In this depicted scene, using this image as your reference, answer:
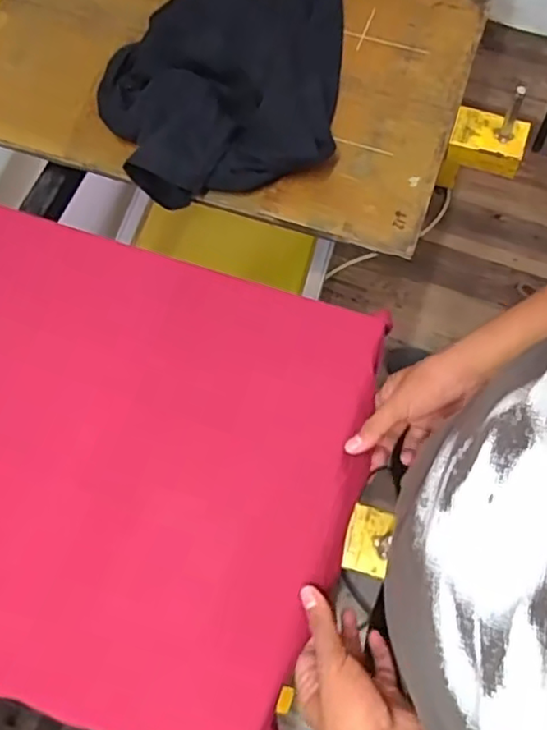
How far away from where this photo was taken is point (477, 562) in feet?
1.131

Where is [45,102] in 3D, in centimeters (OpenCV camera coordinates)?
(-26.9, -31.6, 75.7)

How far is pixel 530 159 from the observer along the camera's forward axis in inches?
62.85

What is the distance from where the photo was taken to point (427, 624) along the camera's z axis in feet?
1.263

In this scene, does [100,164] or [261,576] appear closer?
[261,576]

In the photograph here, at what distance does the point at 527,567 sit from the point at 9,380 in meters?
0.559

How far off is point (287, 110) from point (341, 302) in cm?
87.9

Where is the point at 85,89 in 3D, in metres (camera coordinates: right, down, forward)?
(-0.226, -0.337, 0.761)

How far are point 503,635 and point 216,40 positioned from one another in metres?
0.639

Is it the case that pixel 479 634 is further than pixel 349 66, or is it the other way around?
pixel 349 66

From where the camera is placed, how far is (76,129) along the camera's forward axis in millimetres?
743

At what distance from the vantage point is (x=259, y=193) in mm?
685

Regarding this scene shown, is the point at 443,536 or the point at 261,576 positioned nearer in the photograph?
the point at 443,536

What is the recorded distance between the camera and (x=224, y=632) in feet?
1.929

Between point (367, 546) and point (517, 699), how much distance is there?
292 millimetres

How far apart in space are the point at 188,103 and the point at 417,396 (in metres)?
0.383

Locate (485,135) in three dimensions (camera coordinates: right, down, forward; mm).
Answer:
(254, -276, 698)

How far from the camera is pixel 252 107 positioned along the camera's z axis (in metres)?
0.657

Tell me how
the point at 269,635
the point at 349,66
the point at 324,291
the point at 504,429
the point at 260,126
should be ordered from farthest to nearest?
the point at 324,291
the point at 349,66
the point at 260,126
the point at 269,635
the point at 504,429

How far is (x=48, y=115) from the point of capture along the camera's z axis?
29.63 inches

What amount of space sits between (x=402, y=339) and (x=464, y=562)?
1167 mm

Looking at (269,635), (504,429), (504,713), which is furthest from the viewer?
(269,635)

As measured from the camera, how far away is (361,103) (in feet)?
2.325
